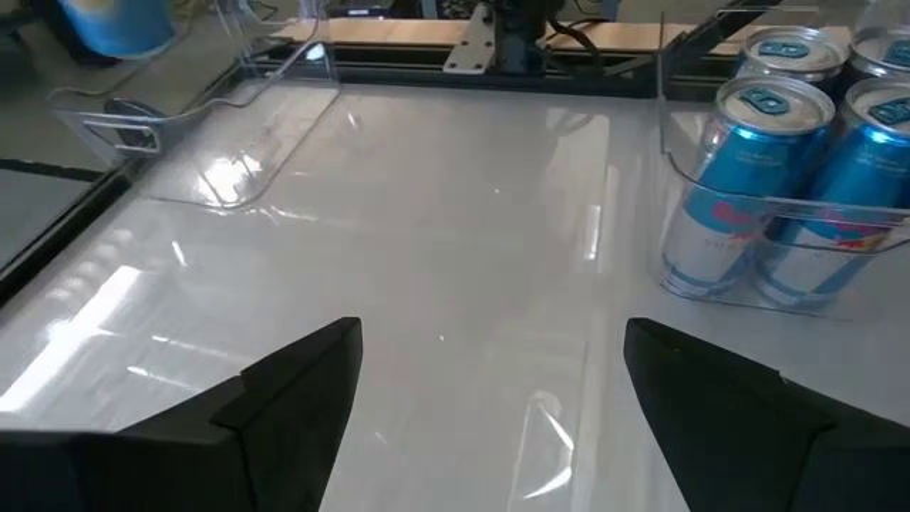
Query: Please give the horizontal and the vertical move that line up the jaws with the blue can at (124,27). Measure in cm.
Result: left 25.7 cm, then up 10.2 cm
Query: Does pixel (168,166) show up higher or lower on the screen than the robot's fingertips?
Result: higher
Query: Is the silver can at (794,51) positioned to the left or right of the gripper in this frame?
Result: right
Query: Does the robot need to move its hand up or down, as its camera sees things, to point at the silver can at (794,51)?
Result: up
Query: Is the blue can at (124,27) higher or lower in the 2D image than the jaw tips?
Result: higher
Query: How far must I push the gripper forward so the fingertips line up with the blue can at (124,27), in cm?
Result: ~27.6 cm
